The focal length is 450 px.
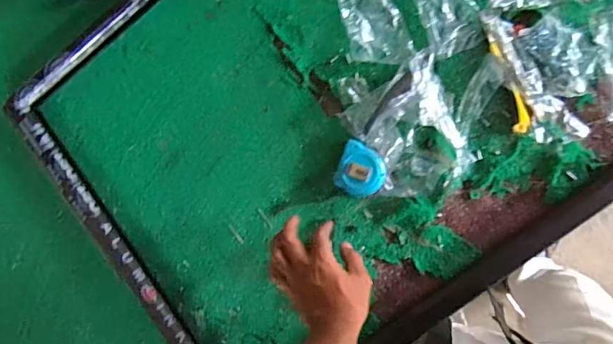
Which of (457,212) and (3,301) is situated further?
(3,301)

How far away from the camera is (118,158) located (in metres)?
0.721

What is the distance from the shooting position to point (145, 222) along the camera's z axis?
0.721 meters

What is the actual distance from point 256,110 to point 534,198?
1.370ft

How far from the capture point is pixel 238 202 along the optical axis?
2.292ft

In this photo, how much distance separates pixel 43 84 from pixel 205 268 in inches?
15.20

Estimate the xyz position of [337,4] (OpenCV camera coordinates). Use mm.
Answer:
(45, -244, 661)

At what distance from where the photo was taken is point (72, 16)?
0.707 metres

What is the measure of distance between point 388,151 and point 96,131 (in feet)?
1.512

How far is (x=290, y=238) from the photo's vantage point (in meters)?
0.568

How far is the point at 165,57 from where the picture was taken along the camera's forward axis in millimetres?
723

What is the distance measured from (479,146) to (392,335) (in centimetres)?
29.4

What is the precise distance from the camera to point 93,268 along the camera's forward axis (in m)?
0.743

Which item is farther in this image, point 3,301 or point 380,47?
point 3,301

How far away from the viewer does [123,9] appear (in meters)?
0.695

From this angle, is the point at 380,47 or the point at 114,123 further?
the point at 114,123

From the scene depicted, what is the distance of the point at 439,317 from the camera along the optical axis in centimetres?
63.6

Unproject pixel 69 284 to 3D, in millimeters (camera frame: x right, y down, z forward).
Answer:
(-394, 186, 754)

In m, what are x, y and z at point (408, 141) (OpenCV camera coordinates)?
(0.144, -0.043, 0.641)

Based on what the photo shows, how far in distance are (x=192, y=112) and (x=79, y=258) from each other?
30.6cm

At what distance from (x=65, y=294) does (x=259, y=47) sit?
516 mm
